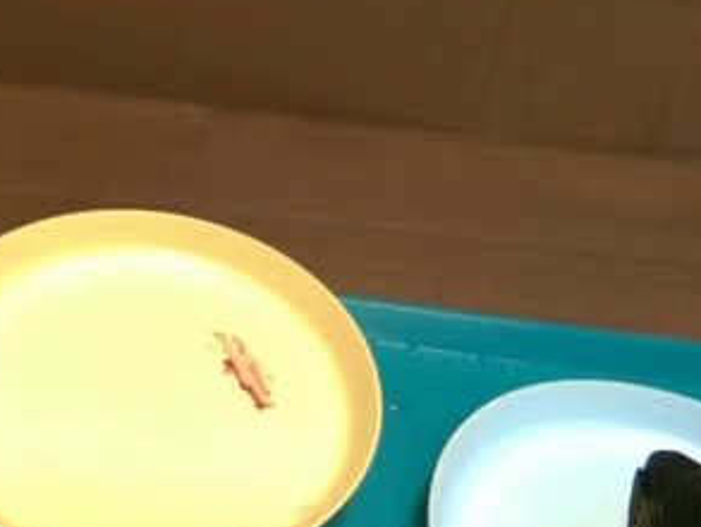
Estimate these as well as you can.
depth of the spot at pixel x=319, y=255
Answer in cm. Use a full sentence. Measured from the camera, the spot at pixel x=319, y=255 is 44.9 centimeters away.
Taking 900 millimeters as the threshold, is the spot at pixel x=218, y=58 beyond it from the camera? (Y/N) N
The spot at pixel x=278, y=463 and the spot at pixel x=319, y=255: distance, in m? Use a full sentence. Measured point to point, the spot at pixel x=278, y=463 and the spot at pixel x=319, y=255 are 0.164 meters apart.
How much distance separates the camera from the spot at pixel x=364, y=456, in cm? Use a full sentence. The camera sees the spot at pixel x=364, y=456 at a depth of 30.2 centimeters.
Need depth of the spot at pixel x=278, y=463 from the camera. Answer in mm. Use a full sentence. The spot at pixel x=278, y=463 has a depth from the camera of 308 millimeters.
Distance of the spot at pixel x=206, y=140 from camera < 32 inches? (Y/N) Y
